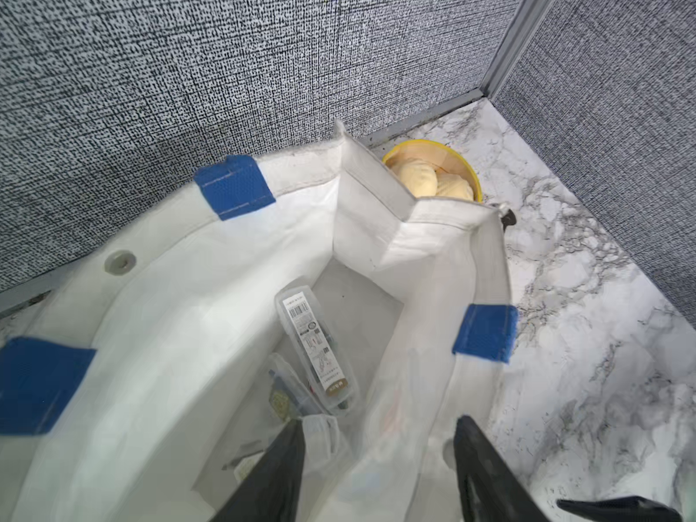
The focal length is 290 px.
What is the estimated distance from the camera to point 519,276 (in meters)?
0.452

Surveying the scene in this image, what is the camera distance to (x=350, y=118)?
49.2 centimetres

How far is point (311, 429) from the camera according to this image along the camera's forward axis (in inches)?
11.13

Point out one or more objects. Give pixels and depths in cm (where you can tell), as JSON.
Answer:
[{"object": "bag", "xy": [165, 293], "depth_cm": 21.3}, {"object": "blurred clear compass set case", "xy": [319, 440]}]

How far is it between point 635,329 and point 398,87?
0.557 m

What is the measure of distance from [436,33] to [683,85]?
1.267 feet

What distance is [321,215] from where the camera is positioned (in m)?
0.256

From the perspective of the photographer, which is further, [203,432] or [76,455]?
[203,432]

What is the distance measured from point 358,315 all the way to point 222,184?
9.56 inches

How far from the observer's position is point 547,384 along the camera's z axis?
39.2 cm

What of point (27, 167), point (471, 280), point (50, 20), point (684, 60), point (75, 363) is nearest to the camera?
point (75, 363)

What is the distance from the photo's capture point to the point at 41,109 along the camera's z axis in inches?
10.88

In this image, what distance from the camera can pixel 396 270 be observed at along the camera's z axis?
303 millimetres

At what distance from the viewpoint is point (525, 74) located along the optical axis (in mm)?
586

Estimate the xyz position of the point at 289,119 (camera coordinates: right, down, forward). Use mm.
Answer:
(-80, -187, 425)

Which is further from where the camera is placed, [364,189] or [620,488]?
[620,488]

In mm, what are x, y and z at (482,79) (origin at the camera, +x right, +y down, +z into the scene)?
(303, -379, 631)

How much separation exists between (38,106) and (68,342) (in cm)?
23.0
